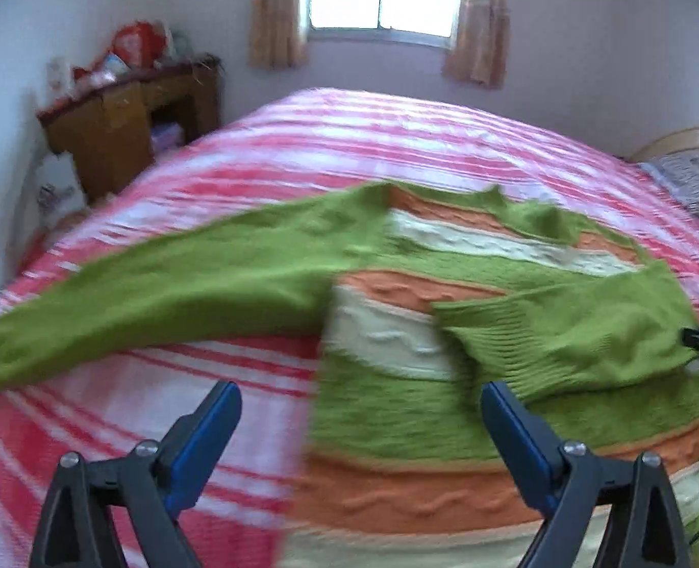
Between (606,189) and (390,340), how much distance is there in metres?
0.64

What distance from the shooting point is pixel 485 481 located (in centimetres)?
10.5

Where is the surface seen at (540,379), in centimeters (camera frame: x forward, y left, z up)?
(13.1, -9.6, -4.8)

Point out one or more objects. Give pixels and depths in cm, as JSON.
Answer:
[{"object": "small knitted sweater", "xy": [418, 408], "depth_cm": 13.5}, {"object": "wooden cabinet", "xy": [127, 121], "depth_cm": 101.3}]

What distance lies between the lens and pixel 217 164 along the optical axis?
0.36 meters

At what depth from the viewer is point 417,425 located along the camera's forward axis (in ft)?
0.42

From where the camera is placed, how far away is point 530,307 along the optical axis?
0.17 metres

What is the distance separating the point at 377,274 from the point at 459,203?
6.17 inches

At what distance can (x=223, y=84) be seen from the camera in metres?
1.68

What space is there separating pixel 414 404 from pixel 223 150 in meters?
0.43

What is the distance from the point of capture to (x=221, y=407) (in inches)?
3.71

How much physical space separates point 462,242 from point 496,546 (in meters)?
0.22

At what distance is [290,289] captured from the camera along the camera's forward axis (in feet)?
0.57

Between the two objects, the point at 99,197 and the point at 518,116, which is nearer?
the point at 99,197

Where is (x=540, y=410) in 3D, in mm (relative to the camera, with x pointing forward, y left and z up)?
(128, -97, -64)

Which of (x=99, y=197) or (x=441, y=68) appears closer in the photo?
(x=99, y=197)

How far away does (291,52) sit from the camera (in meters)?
1.48

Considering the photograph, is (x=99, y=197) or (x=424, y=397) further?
(x=99, y=197)
